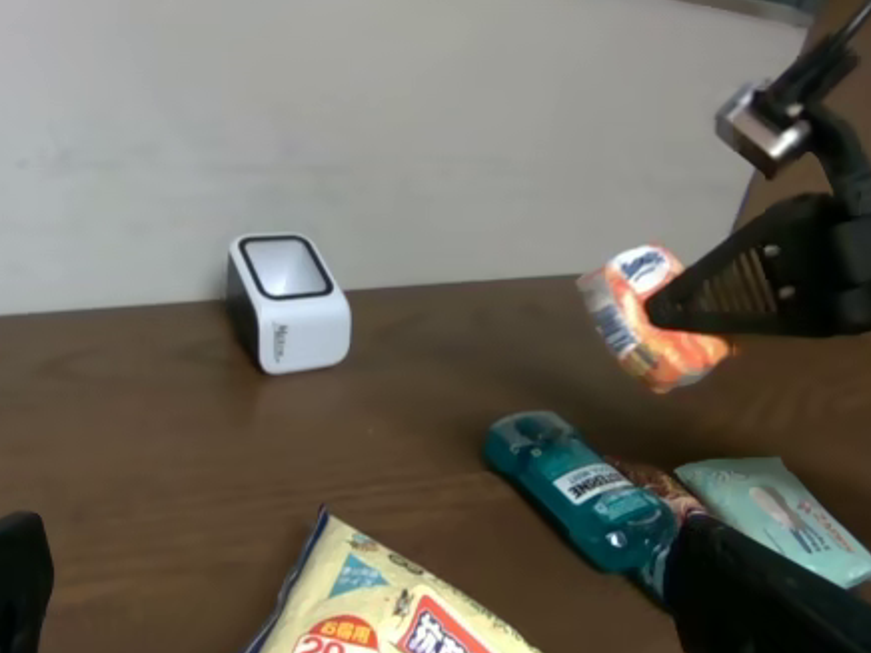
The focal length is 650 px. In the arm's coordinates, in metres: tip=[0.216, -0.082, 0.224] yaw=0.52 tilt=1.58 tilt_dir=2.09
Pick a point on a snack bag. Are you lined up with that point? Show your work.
Snack bag: at (666, 358)
Spot straight below the gripper: below the image
Error right in the image ≈ 0.172 m
Error up in the image ≈ 0.218 m
Image right, in the arm's axes = (cos(yaw), sin(yaw)) = (cos(0.52), sin(0.52)) = (0.868, 0.497)
Image up, in the arm's axes = (-sin(yaw), cos(yaw)) = (-0.497, 0.868)
Move = error right · image right + error up · image up = 0.172 · (0.868, 0.497) + 0.218 · (-0.497, 0.868) = (0.041, 0.275) m
Target = tip + move = (0.216, -0.082) + (0.041, 0.275) = (0.257, 0.193) m
Distance to move = √(0.041² + 0.275²) = 0.278 m
Lined up (within 0.02 m)? 0.278 ≥ 0.02, so no
